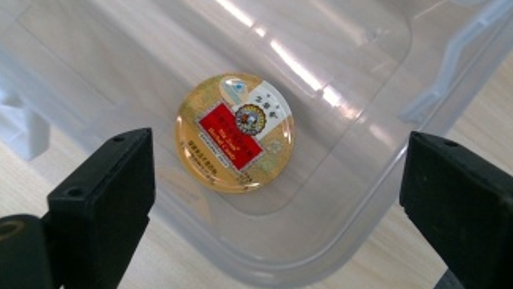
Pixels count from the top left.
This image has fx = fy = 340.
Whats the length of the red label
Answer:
~3.5 centimeters
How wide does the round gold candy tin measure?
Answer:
~6.7 centimeters
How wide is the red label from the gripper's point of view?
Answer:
~1.4 centimeters
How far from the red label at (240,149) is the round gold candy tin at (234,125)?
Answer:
~1.4 centimeters
